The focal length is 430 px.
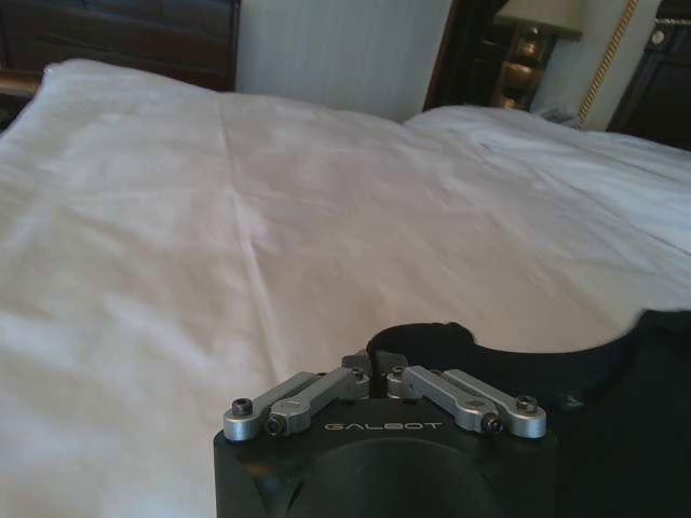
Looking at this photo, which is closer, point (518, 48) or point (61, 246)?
point (61, 246)

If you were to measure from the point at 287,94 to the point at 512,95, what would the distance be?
1590 millimetres

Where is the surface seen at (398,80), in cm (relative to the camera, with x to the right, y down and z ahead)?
(40.2, -144.1, 330.3)

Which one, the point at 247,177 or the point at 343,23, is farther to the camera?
the point at 343,23

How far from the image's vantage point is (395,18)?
10.045 ft

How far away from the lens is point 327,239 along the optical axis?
0.466m

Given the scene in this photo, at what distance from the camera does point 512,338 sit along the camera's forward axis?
1.244 ft

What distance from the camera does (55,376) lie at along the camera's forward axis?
246 mm

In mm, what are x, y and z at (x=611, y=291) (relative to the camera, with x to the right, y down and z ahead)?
(322, 32, 515)

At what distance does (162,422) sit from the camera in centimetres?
23.3

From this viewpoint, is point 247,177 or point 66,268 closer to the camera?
point 66,268

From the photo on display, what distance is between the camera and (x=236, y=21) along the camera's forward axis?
2.347 m

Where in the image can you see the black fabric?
(605,368)

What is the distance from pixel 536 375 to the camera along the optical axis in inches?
11.90

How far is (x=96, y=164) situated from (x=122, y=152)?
0.049m

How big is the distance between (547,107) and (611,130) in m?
0.475

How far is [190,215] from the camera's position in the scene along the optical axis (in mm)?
451

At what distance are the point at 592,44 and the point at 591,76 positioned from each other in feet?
0.495
